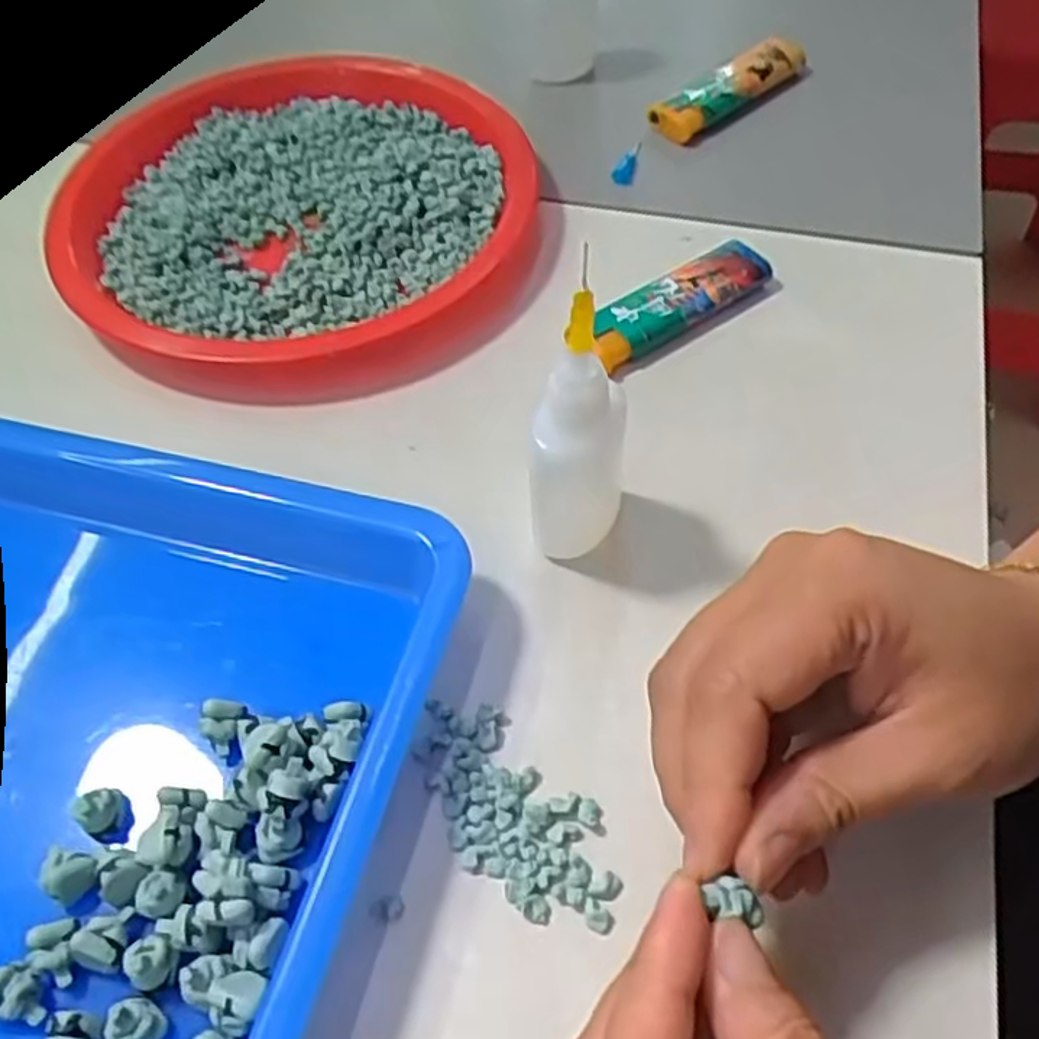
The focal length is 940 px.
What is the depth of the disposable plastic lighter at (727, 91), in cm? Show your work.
Edge pixels: (656, 132), (800, 47)
True span ≈ 7.2 cm
Span in pixels = √((800 − 656)² + (132 − 47)²) = 167 px
Distance = focal length × true span / span in pixels = 940 × 7.2 / 167 = 40.5 cm
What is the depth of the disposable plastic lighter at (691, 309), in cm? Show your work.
Edge pixels: (596, 351), (766, 260)
True span ≈ 6.9 cm
Span in pixels = √((766 − 596)² + (351 − 260)²) = 193 px
Distance = focal length × true span / span in pixels = 940 × 6.9 / 193 = 33.6 cm
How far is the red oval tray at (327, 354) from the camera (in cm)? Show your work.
Edge pixels: (44, 229), (540, 229)
True span ≈ 19.4 cm
Span in pixels = 540 − 44 = 496 px
Distance = focal length × true span / span in pixels = 940 × 19.4 / 496 = 36.8 cm
